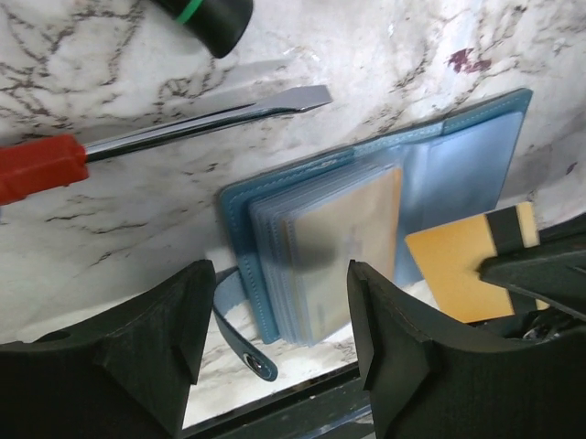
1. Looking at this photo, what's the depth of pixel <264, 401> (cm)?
24.7 centimeters
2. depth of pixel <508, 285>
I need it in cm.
17.3 centimeters
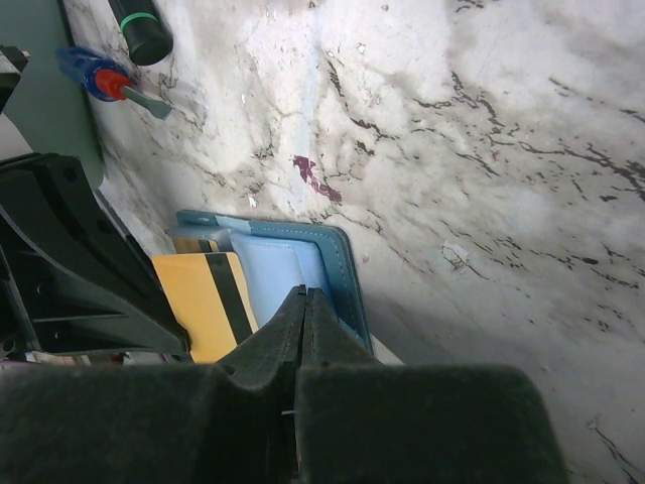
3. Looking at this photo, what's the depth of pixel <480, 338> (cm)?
10.5 centimeters
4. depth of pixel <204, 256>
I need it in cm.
19.3 centimeters
